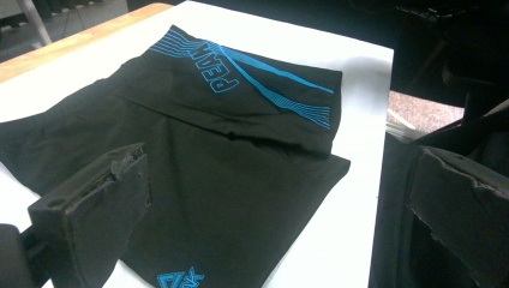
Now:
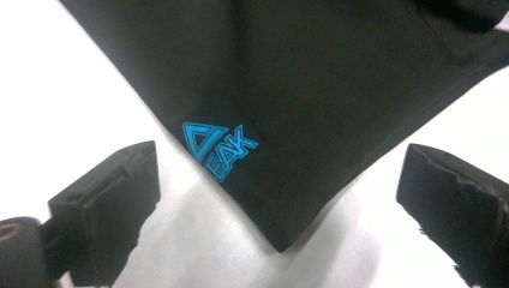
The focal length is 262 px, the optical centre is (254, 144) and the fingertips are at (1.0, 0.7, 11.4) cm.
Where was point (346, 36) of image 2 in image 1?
[247, 185]
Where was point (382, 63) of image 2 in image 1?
[272, 196]
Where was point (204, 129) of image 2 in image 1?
[171, 276]
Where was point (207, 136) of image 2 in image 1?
[173, 280]
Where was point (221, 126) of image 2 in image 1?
[180, 271]
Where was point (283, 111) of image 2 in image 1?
[217, 248]
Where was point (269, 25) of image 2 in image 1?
[199, 194]
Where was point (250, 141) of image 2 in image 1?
[199, 275]
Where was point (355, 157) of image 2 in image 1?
[264, 265]
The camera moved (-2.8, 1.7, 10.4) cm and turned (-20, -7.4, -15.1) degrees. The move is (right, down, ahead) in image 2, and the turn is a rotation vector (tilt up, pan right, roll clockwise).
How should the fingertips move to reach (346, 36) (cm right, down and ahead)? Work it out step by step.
In image 1: (247, 185)
Lens distortion: small
Corrected for the turn = (247, 185) rotated by (20, 7.4, 15.1) degrees = (283, 95)
Shift in x = 283 − 346 = -63 px
Pixels from centre = 283 − 254 = 29 px
Depth = (focal length × move right − pixels from centre × move ahead) / shift = (262 × (-2.8) − 29 × 10.4) / (-63) = (-733.6 − 301.6) / (-63) = -1035.2 / (-63) = 16.4 cm
Right of the camera = (x − centre x) × depth / focal length = (346 − 254) × 16.4 / 262 = 5.8 cm
Down from the camera = (y − centre y) × depth / focal length = (36 − 144) × 16.4 / 262 = -6.8 cm
Offset = (right, down, depth) − fingertips = (5.8, -6.8, 16.4) − (1.0, 0.7, 11.4) = (4.8, -7.5, 5.0) cm
Is that point where the fingertips would close? no
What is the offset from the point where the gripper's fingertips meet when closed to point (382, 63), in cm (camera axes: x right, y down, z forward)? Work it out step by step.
In image 1: (272, 196)
Lens distortion: small
Corrected for the turn = (272, 196) rotated by (20, 7.4, 15.1) degrees = (304, 112)
Shift in x = 304 − 382 = -78 px
Pixels from centre = 304 − 254 = 50 px
Depth = (focal length × move right − pixels from centre × move ahead) / shift = (262 × (-2.8) − 50 × 10.4) / (-78) = (-733.6 − 520) / (-78) = -1253.6 / (-78) = 16.1 cm
Right of the camera = (x − centre x) × depth / focal length = (382 − 254) × 16.1 / 262 = 7.9 cm
Down from the camera = (y − centre y) × depth / focal length = (63 − 144) × 16.1 / 262 = -5.0 cm
Offset = (right, down, depth) − fingertips = (7.9, -5.0, 16.1) − (1.0, 0.7, 11.4) = (6.9, -5.7, 4.7) cm
Is that point where the fingertips would close? no
